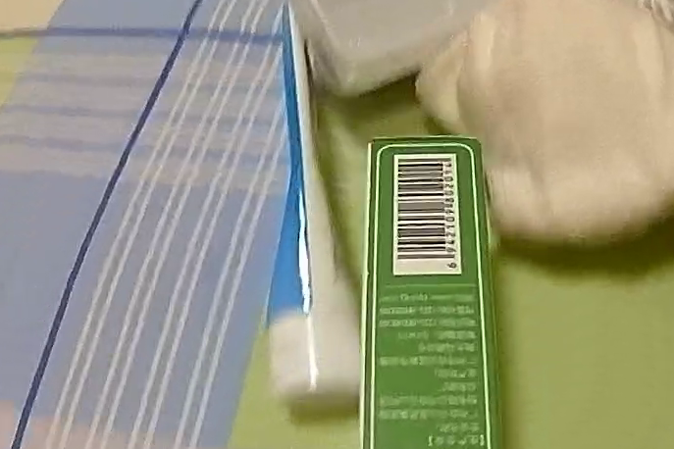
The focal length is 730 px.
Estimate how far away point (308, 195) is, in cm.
20.6
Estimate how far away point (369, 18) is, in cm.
23.3
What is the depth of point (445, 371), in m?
0.16
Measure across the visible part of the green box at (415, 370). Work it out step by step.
Real span ≈ 2.8 cm
Edges: (363, 371), (494, 370)
Span in the image = √((494 - 363)² + (371 - 370)²) = 131 px
